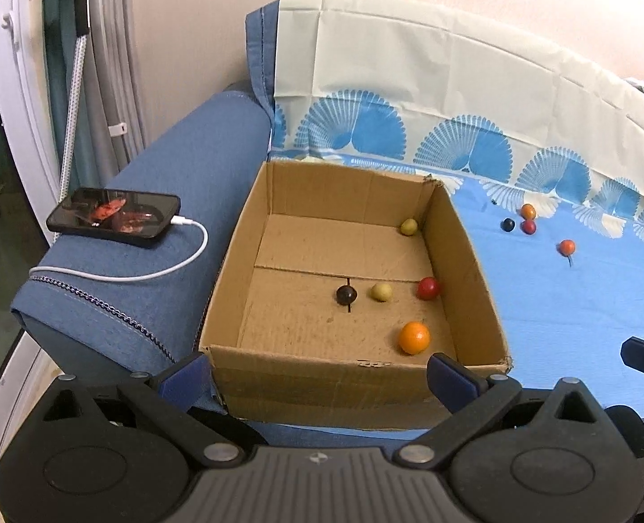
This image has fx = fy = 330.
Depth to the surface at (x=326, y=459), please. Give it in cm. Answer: approx. 5.7 cm
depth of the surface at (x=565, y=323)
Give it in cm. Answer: approx. 45.5 cm
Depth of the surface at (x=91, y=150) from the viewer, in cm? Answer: approx. 67.8 cm
